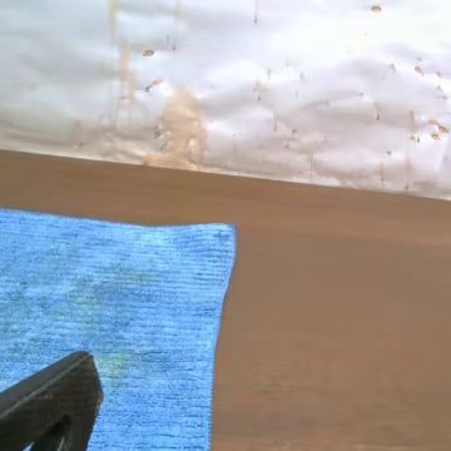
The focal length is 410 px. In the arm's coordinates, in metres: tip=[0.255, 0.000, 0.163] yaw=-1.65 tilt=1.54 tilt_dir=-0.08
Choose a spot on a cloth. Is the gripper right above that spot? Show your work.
Cloth: at (26, 287)
Spot straight below the gripper: below the image
Error right in the image ~ -0.217 m
Error up in the image ~ 0.199 m
Image right, in the arm's axes = (cos(yaw), sin(yaw)) = (cos(-1.65), sin(-1.65)) = (-0.079, -0.997)
Image up, in the arm's axes = (-sin(yaw), cos(yaw)) = (0.997, -0.079)
Move = error right * image right + error up * image up = -0.217 * (-0.079, -0.997) + 0.199 * (0.997, -0.079) = (0.216, 0.201) m
Goal = tip + move = (0.255, 0.000) + (0.216, 0.201) = (0.471, 0.201) m
Distance to move = sqrt(0.216**2 + 0.201**2) = 0.295 m
Lined up (within 0.02 m)? 0.295 >= 0.02, so no
